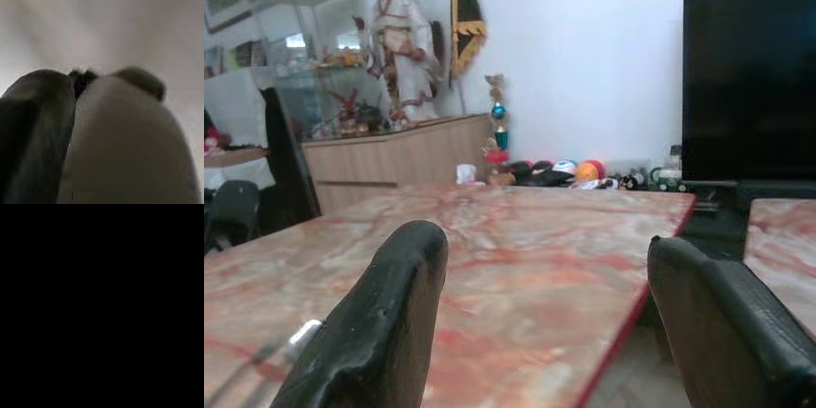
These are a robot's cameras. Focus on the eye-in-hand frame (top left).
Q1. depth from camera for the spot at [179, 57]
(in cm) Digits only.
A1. 62.6

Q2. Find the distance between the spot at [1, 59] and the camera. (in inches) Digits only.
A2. 24.6

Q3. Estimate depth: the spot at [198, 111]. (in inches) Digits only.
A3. 25.5

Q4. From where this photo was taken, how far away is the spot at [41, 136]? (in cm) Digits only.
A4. 7.7

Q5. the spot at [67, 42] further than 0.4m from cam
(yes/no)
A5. yes

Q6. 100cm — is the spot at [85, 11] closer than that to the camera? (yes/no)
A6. yes

